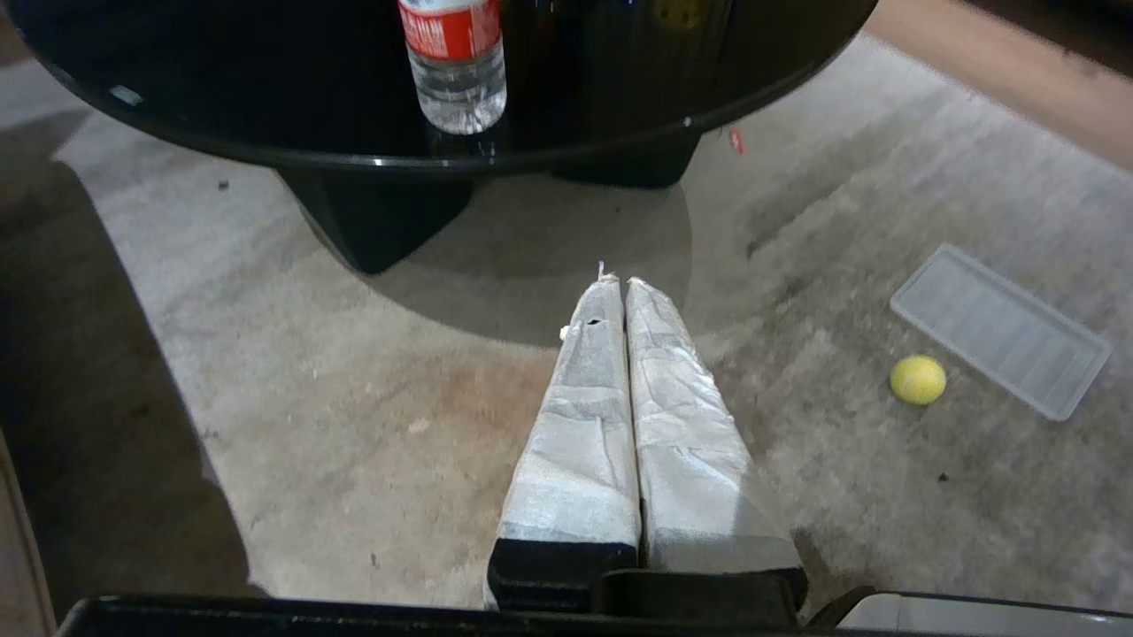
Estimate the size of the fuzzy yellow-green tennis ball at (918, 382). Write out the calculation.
Real size ≈ 6.4 cm
Edges: (918, 356), (918, 404)
Apparent size = 404 - 356 = 48 px
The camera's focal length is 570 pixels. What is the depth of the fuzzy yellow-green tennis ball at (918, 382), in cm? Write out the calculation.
Distance = focal length * real size / apparent size = 570 * 6.4 / 48 = 76.0 cm
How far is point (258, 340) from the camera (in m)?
0.820
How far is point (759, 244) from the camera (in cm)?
92.9
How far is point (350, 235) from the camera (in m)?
0.775
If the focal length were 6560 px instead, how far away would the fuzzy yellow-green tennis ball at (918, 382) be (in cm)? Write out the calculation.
Distance = focal length * real size / apparent size = 6560 * 6.4 / 48 = 874.7 cm
